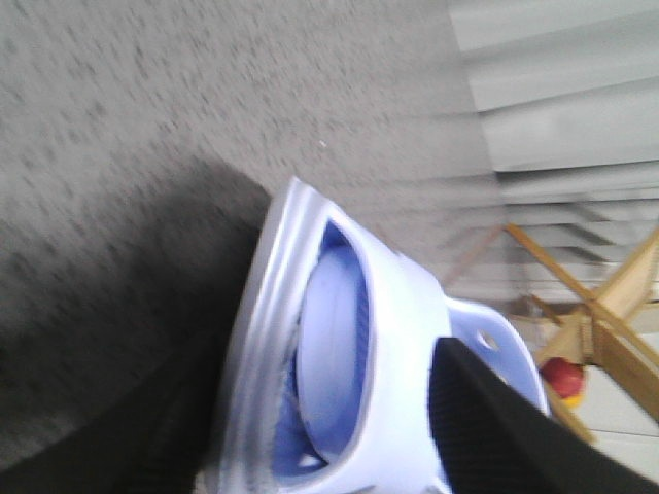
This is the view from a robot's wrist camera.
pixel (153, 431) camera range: 3.1 in
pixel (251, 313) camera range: 4.7 in
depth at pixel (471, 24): 23.1 in
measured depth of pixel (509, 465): 3.2 in
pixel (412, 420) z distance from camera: 5.4 in
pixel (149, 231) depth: 6.1 in
